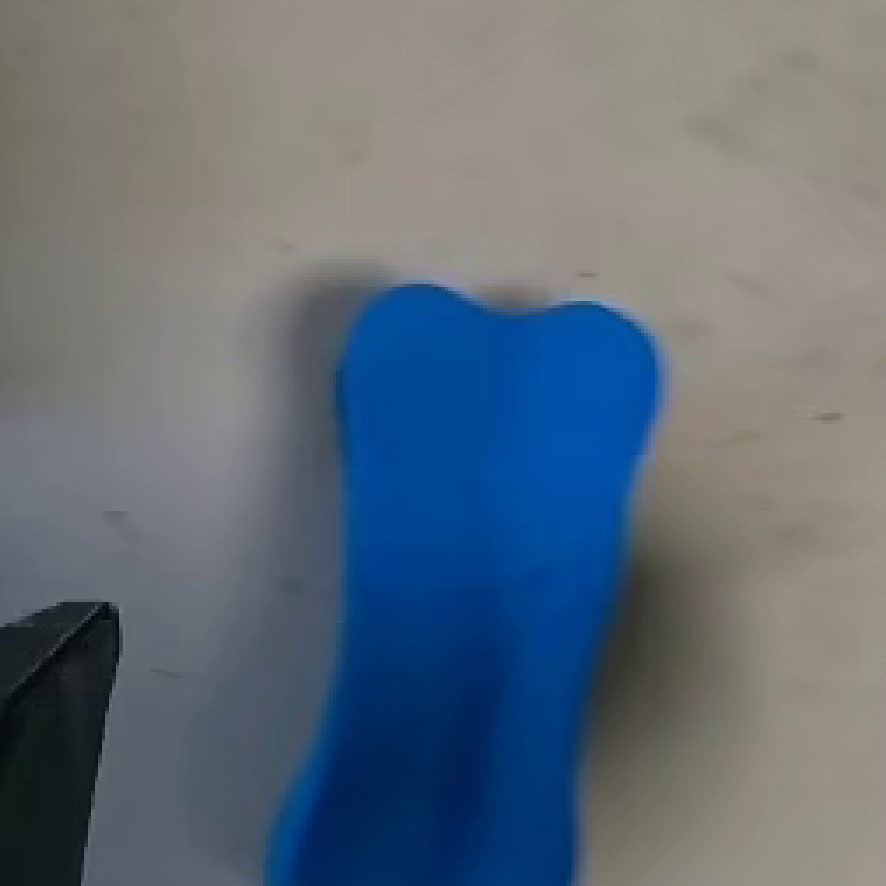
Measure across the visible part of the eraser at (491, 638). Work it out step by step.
True size ≈ 2.6 cm
Opposite edges: (340, 616), (596, 654)
Size in the image = √((596 − 340)² + (654 − 616)²) = 259 px
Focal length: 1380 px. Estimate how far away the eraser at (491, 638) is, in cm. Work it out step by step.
Depth = focal length × true size ÷ size in the image = 1380 × 2.6 ÷ 259 = 13.9 cm
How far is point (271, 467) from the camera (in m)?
0.158
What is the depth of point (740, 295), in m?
0.154
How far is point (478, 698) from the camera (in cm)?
14.1
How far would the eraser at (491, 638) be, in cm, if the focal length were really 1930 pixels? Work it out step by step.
Depth = focal length × true size ÷ size in the image = 1930 × 2.6 ÷ 259 = 19.4 cm
